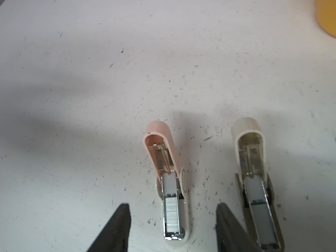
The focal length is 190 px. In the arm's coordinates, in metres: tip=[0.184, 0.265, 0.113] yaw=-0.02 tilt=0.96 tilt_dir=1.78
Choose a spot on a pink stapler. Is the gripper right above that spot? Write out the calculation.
Pink stapler: at (170, 192)
Going straight down, the gripper lands at: (202, 207)
Offset right in the picture ≈ -0.026 m
Offset up in the picture ≈ 0.012 m
Picture right, in the arm's axes = (cos(yaw), sin(yaw)) = (cos(-0.02), sin(-0.02)) = (1.000, -0.020)
Picture up, in the arm's axes = (-sin(yaw), cos(yaw)) = (0.020, 1.000)
Move = offset right × picture right + offset up × picture up = -0.026 × (1.000, -0.020) + 0.012 × (0.020, 1.000) = (-0.026, 0.013) m
Target = tip + move = (0.184, 0.265) + (-0.026, 0.013) = (0.158, 0.278) m
Distance to move = √((-0.026)² + 0.013²) = 0.029 m
Lined up (within 0.02 m)? 0.029 ≥ 0.02, so no
